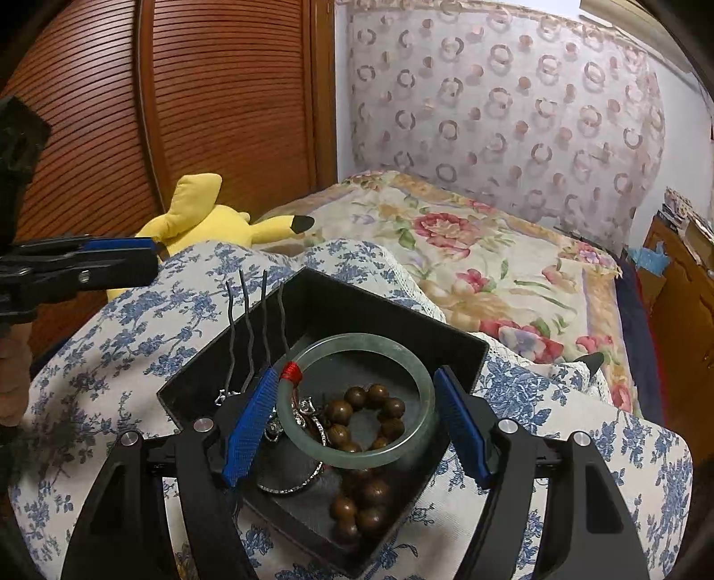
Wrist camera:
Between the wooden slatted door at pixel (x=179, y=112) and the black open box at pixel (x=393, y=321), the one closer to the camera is the black open box.
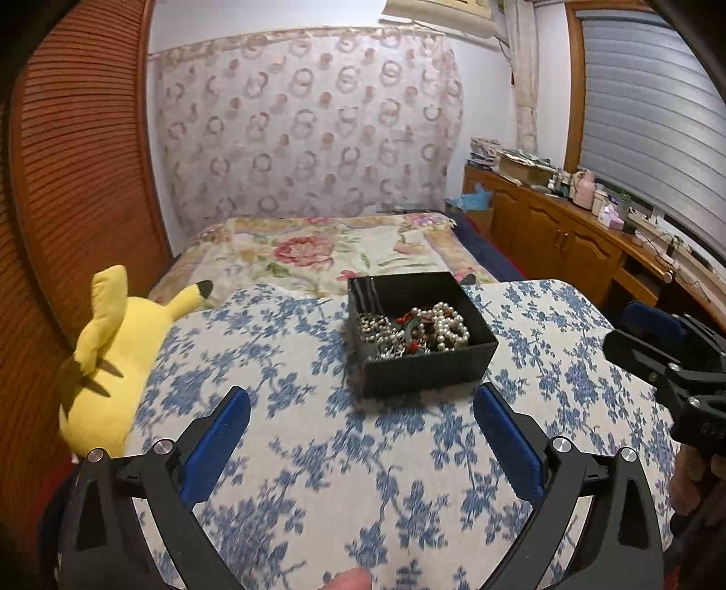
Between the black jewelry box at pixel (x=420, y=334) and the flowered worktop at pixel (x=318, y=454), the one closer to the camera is the flowered worktop.
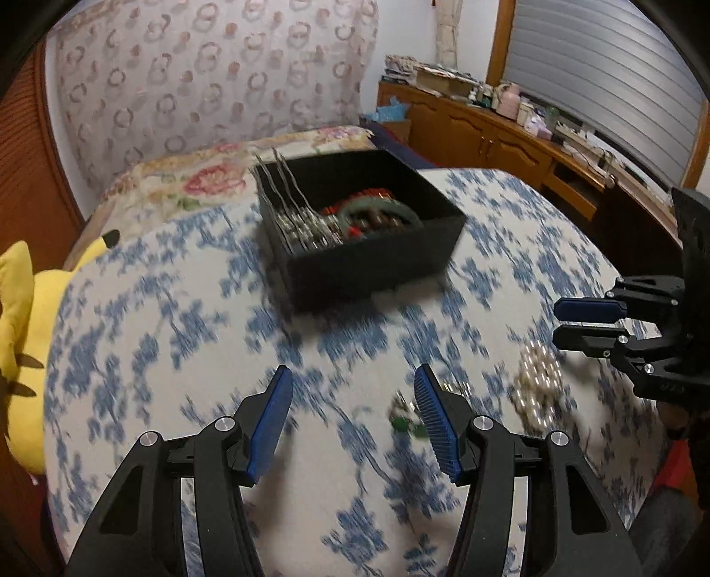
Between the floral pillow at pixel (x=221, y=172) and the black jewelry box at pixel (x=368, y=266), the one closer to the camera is the black jewelry box.
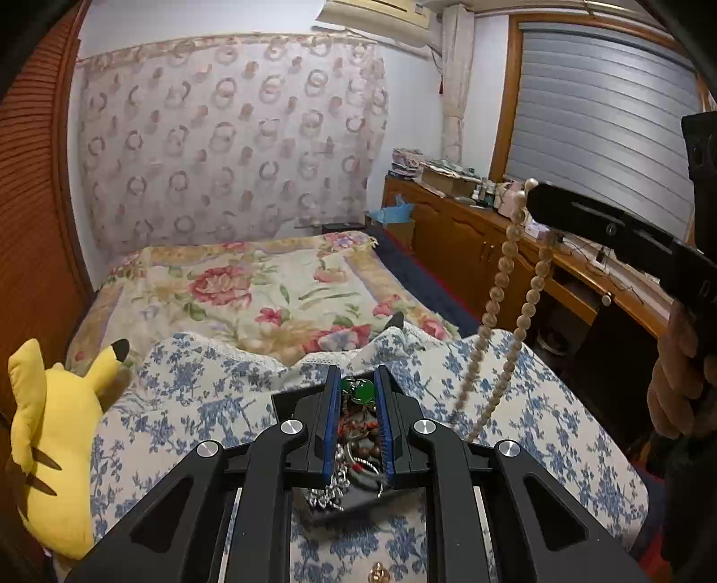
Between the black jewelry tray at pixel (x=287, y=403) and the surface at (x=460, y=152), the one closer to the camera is the black jewelry tray at pixel (x=287, y=403).
